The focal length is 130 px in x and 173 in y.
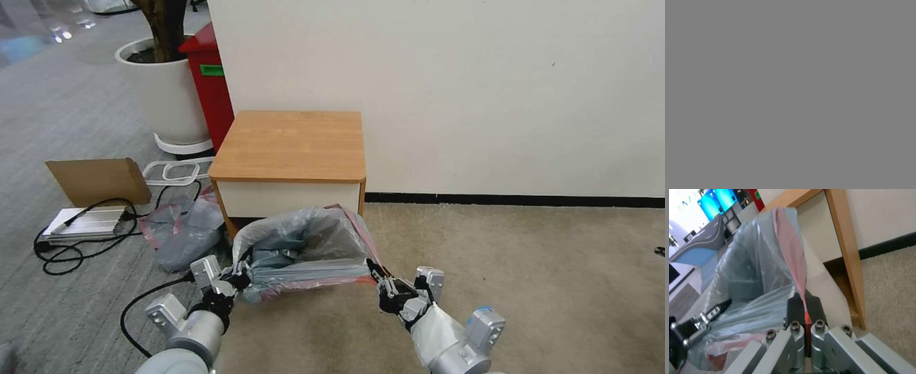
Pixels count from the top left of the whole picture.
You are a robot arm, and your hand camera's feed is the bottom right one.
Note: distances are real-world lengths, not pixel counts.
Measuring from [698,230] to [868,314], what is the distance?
18.311 ft

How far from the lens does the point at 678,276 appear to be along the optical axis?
435.3cm

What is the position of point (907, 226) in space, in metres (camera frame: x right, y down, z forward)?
(0.559, -0.207, 0.605)

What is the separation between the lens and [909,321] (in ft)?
1.451

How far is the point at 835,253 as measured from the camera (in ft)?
1.271

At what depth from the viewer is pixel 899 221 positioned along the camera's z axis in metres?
0.603

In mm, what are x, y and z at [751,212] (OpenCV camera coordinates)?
(-346, -436, 1033)

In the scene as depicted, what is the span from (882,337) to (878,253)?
38.7 cm

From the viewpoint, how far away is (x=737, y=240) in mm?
209

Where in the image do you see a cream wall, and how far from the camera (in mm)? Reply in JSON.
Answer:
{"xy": [882, 217], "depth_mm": 613}

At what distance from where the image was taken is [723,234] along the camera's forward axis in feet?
15.422

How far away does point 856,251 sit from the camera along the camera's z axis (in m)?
0.608

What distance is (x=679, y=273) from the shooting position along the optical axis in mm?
4375

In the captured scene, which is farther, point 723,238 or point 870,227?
point 723,238

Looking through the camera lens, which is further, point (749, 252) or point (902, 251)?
point (902, 251)

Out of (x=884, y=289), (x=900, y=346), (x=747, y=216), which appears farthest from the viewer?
(x=747, y=216)

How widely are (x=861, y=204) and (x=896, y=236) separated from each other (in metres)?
0.231

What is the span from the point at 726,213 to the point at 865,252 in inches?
211.78
